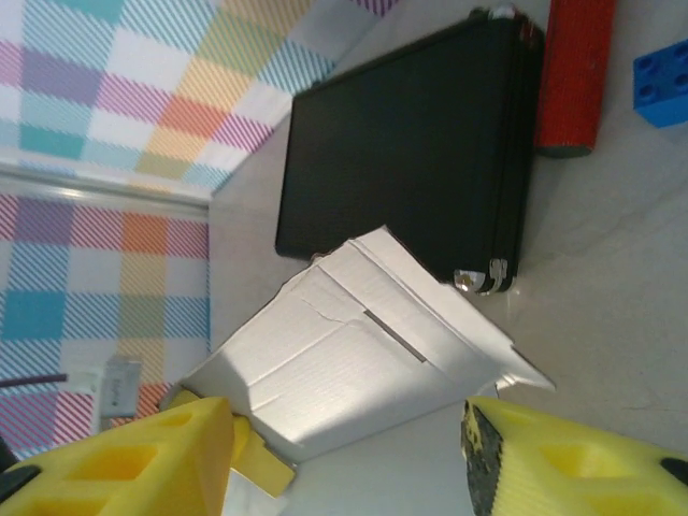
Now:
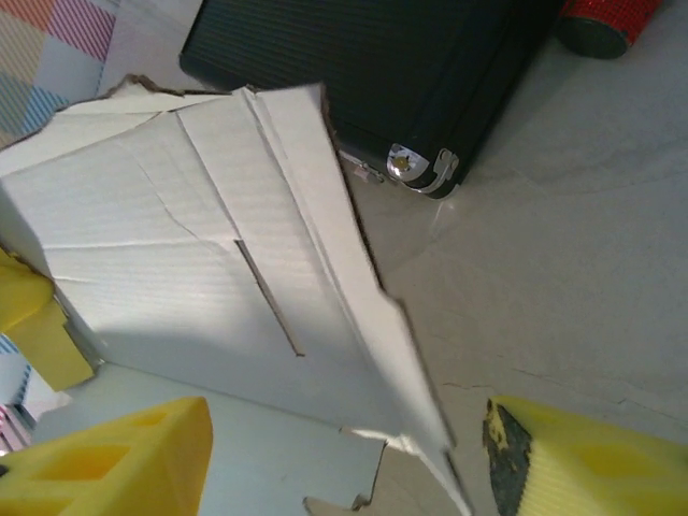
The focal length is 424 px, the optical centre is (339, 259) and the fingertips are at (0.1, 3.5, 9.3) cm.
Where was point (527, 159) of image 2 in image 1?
[558, 241]
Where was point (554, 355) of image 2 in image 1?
[649, 387]
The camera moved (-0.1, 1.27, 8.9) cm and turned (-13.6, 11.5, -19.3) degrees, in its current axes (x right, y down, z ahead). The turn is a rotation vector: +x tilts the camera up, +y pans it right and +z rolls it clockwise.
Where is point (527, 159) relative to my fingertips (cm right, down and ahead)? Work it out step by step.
Same point in image 1: (558, 241)
Lens distortion: small
Corrected for the turn = (558, 241) rotated by (13.6, -11.5, 19.3) degrees = (474, 201)
Shift in x = 474 − 527 = -53 px
Pixels from centre = 474 − 339 = 135 px
Depth = (focal length × move right − pixels from centre × move ahead) / shift = (424 × (-0.1) − 135 × 8.9) / (-53) = (-42.4 − 1201.5) / (-53) = -1243.9 / (-53) = 23.5 cm
Right of the camera = (x − centre x) × depth / focal length = (527 − 339) × 23.5 / 424 = 10.4 cm
Down from the camera = (y − centre y) × depth / focal length = (159 − 259) × 23.5 / 424 = -5.5 cm
From the fingertips = (right, down, depth) − fingertips = (10.4, -5.5, 23.5) − (0.1, 3.5, 9.3) = (10.3, -9.0, 14.2) cm
Between the fingers? no
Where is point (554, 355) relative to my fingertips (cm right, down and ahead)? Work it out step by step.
Same point in image 1: (649, 387)
Lens distortion: small
Corrected for the turn = (649, 387) rotated by (13.6, -11.5, 19.3) degrees = (488, 343)
Shift in x = 488 − 554 = -66 px
Pixels from centre = 488 − 339 = 149 px
Depth = (focal length × move right − pixels from centre × move ahead) / shift = (424 × (-0.1) − 149 × 8.9) / (-66) = (-42.4 − 1326.1) / (-66) = -1368.5 / (-66) = 20.7 cm
Right of the camera ≈ 10.6 cm
Down from the camera ≈ 4.7 cm
From the fingertips = (right, down, depth) − fingertips = (10.6, 4.7, 20.7) − (0.1, 3.5, 9.3) = (10.5, 1.2, 11.4) cm
Between the fingers? no
